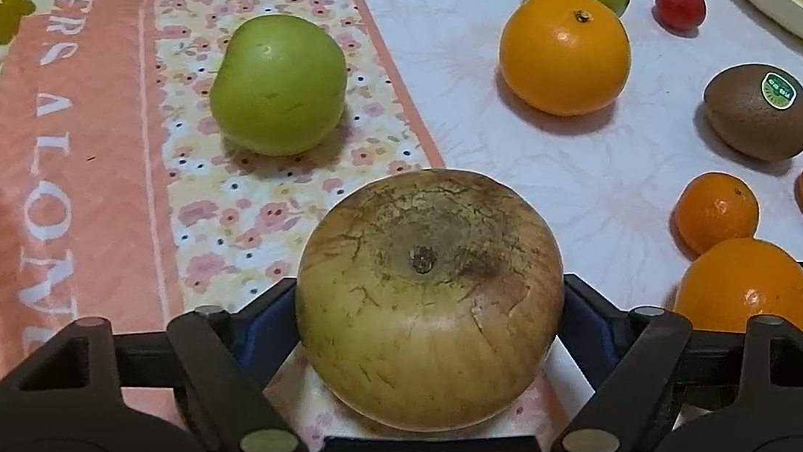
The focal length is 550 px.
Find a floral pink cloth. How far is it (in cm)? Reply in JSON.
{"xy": [88, 165], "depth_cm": 18.9}
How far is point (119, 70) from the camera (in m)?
0.222
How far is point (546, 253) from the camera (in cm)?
13.1
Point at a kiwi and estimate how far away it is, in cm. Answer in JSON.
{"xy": [758, 110], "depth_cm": 22.2}
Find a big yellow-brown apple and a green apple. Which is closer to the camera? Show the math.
Big yellow-brown apple: at (428, 298), depth ≈ 11.7 cm
Green apple: at (278, 85), depth ≈ 18.3 cm
Comparison: 11.7 < 18.3
Closer to the camera: big yellow-brown apple
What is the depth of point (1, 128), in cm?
18.5
